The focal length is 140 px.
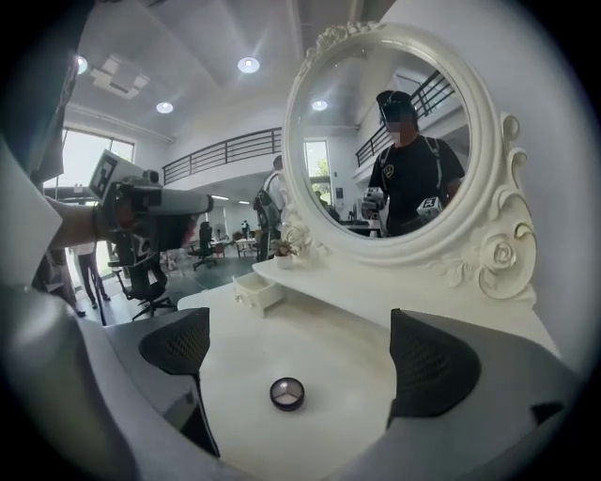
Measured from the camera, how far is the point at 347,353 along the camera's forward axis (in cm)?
21.3

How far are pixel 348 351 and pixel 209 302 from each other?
44.1 cm

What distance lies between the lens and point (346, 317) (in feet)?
1.037

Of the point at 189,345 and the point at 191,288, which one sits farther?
the point at 191,288

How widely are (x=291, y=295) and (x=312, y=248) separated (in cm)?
15.7

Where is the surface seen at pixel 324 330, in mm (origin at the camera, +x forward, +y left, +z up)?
(283, -57, -197)

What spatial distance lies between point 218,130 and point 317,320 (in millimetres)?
5110

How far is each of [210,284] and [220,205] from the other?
3.595 m

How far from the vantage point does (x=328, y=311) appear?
348mm

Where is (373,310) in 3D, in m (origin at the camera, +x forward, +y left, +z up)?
(0.213, -0.127, -0.119)

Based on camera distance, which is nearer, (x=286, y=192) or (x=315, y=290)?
(x=315, y=290)

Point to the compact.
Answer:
[287, 392]

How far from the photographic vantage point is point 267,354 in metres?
0.226

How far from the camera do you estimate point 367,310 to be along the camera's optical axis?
215mm

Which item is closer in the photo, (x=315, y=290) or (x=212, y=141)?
(x=315, y=290)

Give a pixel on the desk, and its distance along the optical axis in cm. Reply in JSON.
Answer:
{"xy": [328, 324], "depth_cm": 30.0}

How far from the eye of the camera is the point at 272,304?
39.7 centimetres

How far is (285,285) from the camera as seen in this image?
13.79 inches

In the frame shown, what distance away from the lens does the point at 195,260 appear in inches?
129.21
